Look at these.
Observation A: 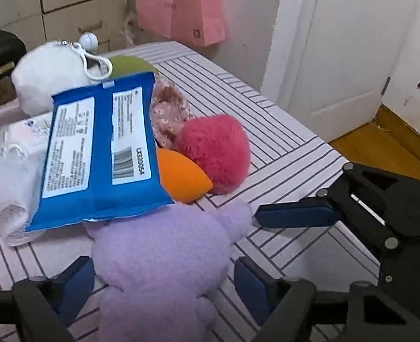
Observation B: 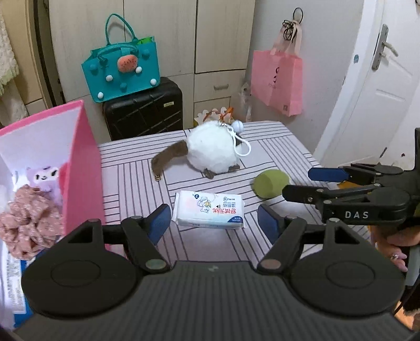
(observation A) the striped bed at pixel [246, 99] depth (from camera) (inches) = 13.8
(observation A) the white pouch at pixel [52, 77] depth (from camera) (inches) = 9.5
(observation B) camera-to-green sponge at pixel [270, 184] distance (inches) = 9.8
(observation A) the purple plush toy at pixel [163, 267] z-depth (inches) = 6.2
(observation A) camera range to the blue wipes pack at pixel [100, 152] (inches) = 7.7
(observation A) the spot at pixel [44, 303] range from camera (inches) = 3.0
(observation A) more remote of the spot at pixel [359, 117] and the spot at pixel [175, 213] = spot at pixel [359, 117]
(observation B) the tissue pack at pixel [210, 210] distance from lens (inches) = 8.9
